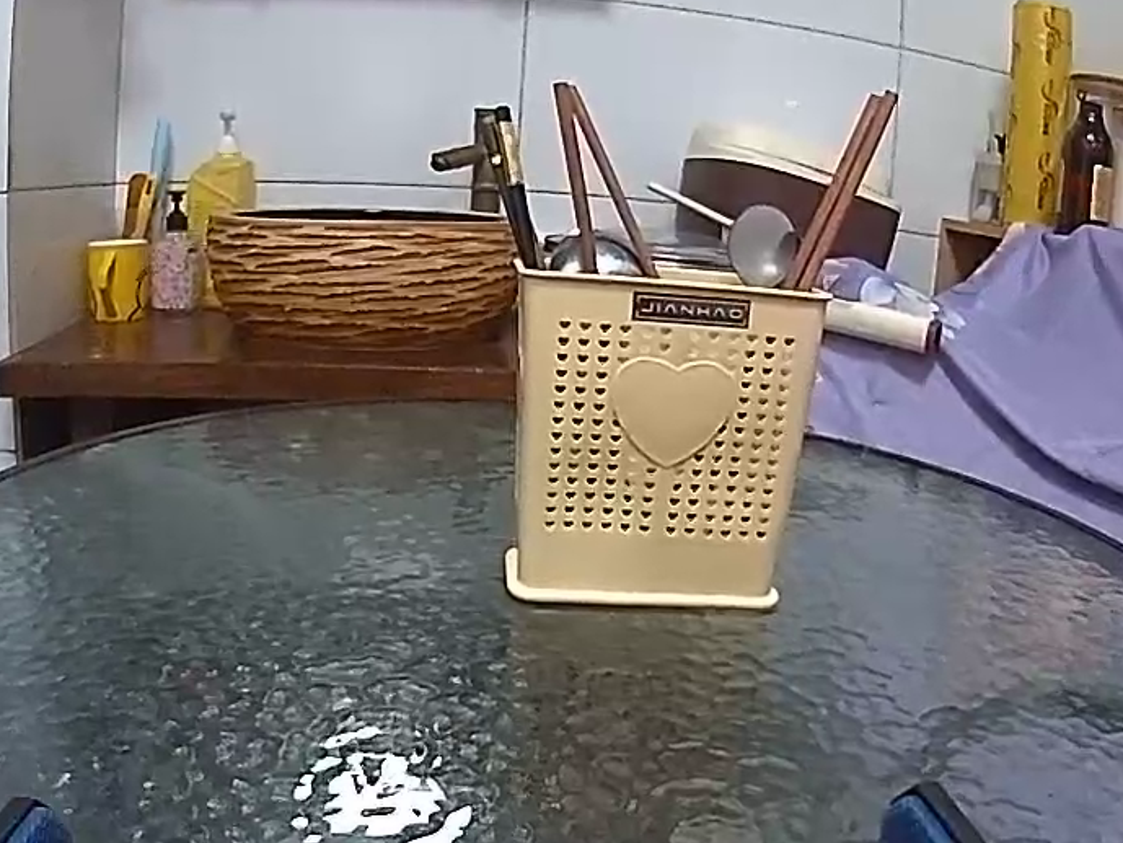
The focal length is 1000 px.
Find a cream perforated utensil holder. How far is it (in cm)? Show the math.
Location: (657, 397)
Opposite edges: (657, 606), (673, 275)
Size in pixels = √((673 - 657)² + (606 - 275)²) = 331 px
Actual size ≈ 15.8 cm
Depth = focal length × actual size / size in pixels = 1000 × 15.8 / 331 = 47.7 cm
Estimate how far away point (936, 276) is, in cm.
149.2
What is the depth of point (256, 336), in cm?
111.8
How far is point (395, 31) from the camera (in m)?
1.328
